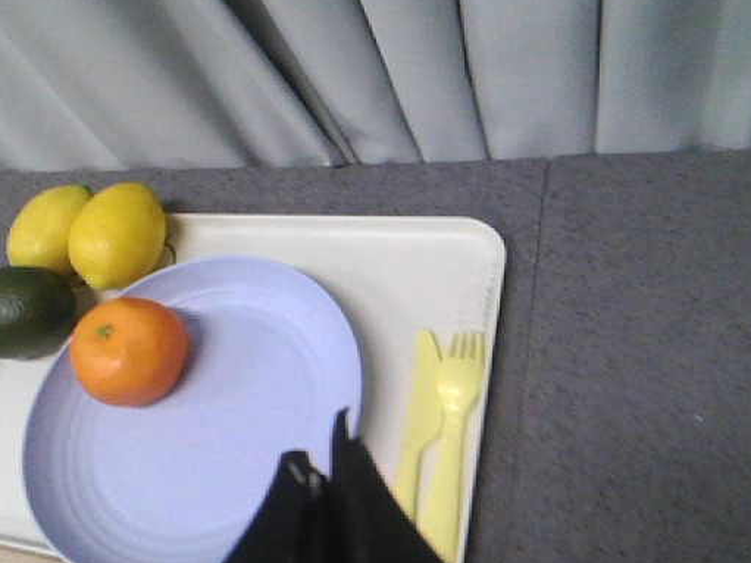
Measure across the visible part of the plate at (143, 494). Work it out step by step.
Real span ≈ 22.3 cm
Edges: (45, 537), (327, 294)
Span in the image = √((327 - 45)² + (537 - 294)²) = 372 px
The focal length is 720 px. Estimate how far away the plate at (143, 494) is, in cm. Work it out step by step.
Depth = focal length · real span / span in the image = 720 · 22.3 / 372 = 43.2 cm
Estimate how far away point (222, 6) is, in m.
0.44
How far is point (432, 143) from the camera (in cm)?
52.7
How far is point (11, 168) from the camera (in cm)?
67.9
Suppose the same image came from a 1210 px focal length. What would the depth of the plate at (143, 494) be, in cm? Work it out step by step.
Depth = focal length · real span / span in the image = 1210 · 22.3 / 372 = 72.5 cm
